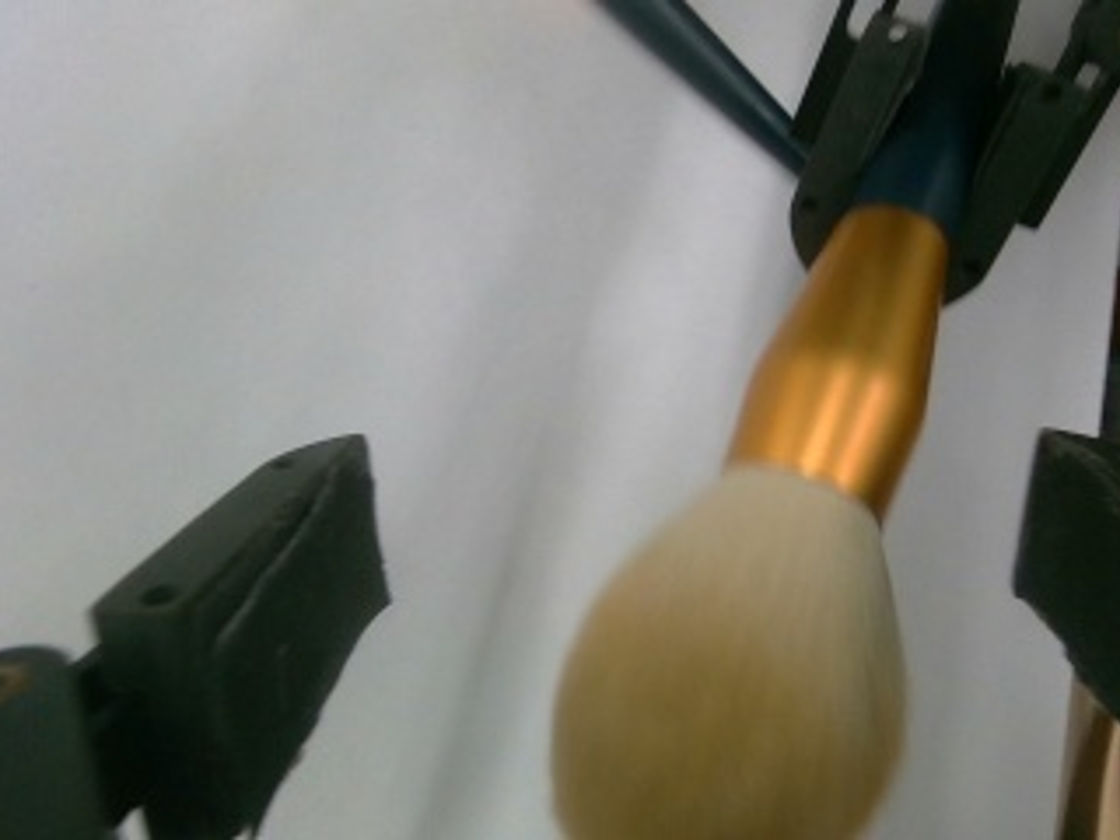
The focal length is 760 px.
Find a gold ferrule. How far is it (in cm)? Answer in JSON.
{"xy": [838, 393], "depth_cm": 9.7}
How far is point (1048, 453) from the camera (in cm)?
8.9
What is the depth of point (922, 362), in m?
0.102
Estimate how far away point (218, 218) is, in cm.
19.3
